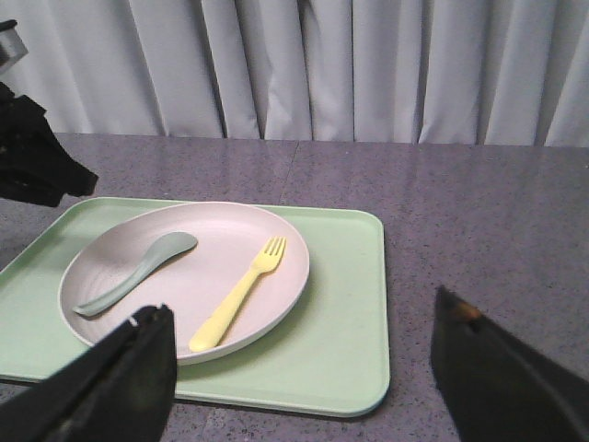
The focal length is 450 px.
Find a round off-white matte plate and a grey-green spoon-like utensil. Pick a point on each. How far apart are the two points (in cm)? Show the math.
Round off-white matte plate: at (232, 230), depth ~ 50.8 cm
Grey-green spoon-like utensil: at (175, 243), depth ~ 48.0 cm
Difference in the image plane ~ 5.8 cm
Depth difference = 50.8 - 48.0 = 2.8 cm
Straight-line distance = sqrt(difference in the image plane**2 + depth difference**2) = sqrt(5.8**2 + 2.8**2) = 6.4 cm
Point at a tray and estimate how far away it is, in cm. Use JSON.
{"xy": [322, 364], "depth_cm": 35.8}
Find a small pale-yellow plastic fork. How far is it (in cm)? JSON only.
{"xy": [207, 336], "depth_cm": 37.3}
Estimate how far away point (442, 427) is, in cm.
31.2
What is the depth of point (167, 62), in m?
0.720
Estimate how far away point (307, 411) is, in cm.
32.0
